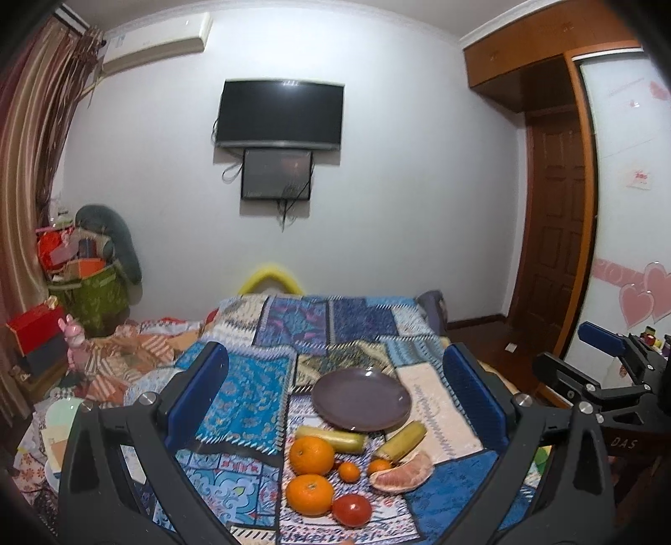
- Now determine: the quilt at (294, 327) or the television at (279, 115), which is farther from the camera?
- the television
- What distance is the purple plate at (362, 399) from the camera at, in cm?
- 46.0 centimetres
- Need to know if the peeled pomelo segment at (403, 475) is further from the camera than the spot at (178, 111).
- no
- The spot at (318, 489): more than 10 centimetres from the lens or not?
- yes
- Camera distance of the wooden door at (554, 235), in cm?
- 151.3 centimetres
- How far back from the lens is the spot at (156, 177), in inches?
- 47.4 inches
